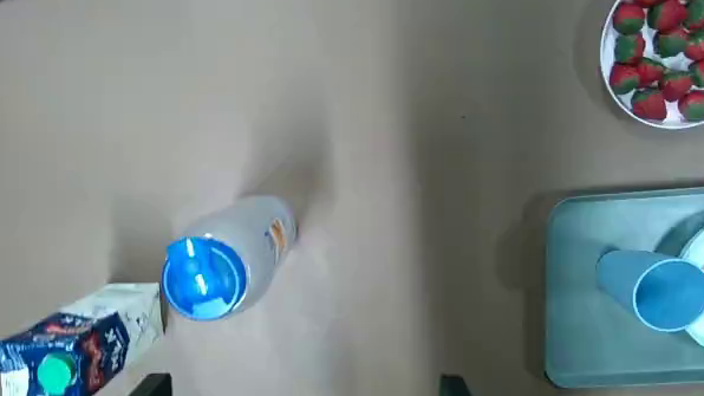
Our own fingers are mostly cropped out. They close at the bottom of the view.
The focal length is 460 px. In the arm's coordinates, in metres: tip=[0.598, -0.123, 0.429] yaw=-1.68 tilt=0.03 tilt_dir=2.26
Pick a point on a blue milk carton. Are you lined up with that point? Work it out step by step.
Blue milk carton: at (59, 362)
Where the gripper would land: (338, 224)
Error right in the picture: about -0.262 m
Error up in the picture: about -0.112 m
Picture right, in the arm's axes = (cos(yaw), sin(yaw)) = (cos(-1.68), sin(-1.68)) = (-0.109, -0.994)
Picture up, in the arm's axes = (-sin(yaw), cos(yaw)) = (0.994, -0.109)
Move = error right * picture right + error up * picture up = -0.262 * (-0.109, -0.994) + (-0.112) * (0.994, -0.109) = (-0.083, 0.273) m
Target = tip + move = (0.598, -0.123) + (-0.083, 0.273) = (0.515, 0.150) m
Length of the move = sqrt((-0.083)^2 + 0.273^2) = 0.285 m
Lined up (within 0.02 m)? 0.285 >= 0.02, so no
